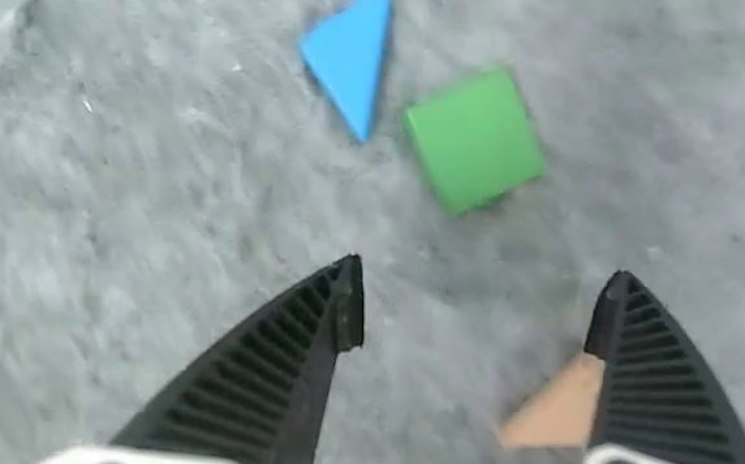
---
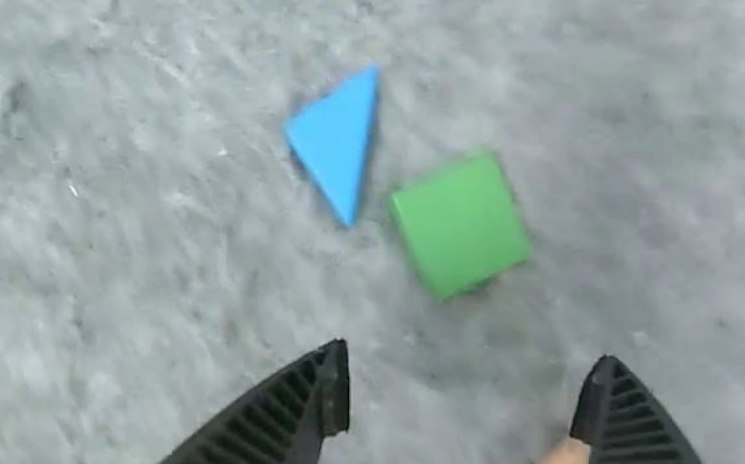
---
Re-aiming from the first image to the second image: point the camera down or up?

up

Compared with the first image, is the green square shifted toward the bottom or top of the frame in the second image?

bottom

